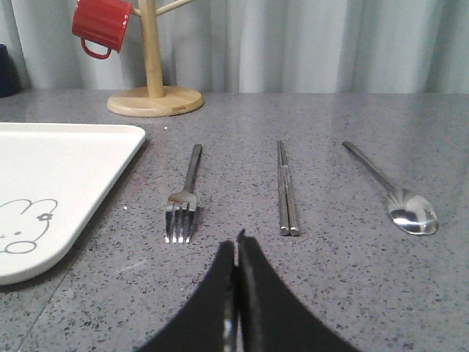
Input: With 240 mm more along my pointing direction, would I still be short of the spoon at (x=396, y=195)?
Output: no
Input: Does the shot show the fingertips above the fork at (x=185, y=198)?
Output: No.
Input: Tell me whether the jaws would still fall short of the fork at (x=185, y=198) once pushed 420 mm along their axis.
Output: no
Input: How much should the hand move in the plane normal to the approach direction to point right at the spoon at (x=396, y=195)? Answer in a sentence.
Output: The in-plane displacement from the gripper axis to the spoon at (x=396, y=195) amounts to 137 mm right and 61 mm down.
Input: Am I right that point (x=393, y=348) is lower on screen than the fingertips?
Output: Yes.
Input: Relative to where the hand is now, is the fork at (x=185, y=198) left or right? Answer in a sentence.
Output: From the hand's current position, the fork at (x=185, y=198) is to the left.
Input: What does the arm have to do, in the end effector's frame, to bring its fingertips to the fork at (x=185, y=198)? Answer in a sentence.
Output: The TCP reaches the fork at (x=185, y=198) after a tool-frame translation of 42 mm left, 56 mm down and 170 mm forward.
